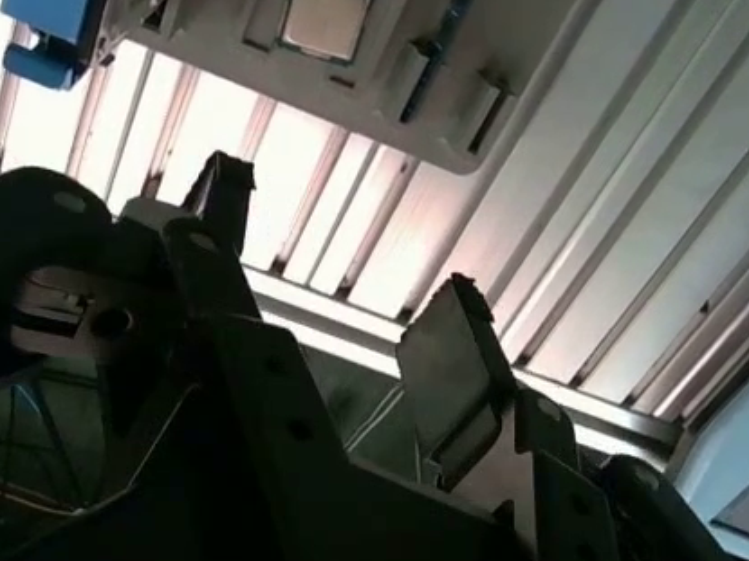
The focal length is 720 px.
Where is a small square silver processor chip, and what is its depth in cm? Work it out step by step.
Pixel: (329, 9)
Edge pixels: (289, 7), (361, 27)
Apparent size = sqrt((361 - 289)**2 + (27 - 7)**2) = 75 px
True size ~ 3.3 cm
Distance = focal length * true size / apparent size = 720 * 3.3 / 75 = 31.7 cm
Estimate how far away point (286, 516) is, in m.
0.069
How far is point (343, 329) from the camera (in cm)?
42.5
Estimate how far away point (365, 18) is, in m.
0.318
